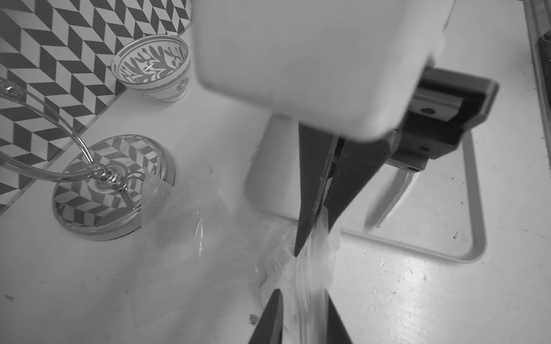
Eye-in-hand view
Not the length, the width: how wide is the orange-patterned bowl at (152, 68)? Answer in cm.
12.1 cm
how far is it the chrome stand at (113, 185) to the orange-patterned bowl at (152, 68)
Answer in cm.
21.3 cm
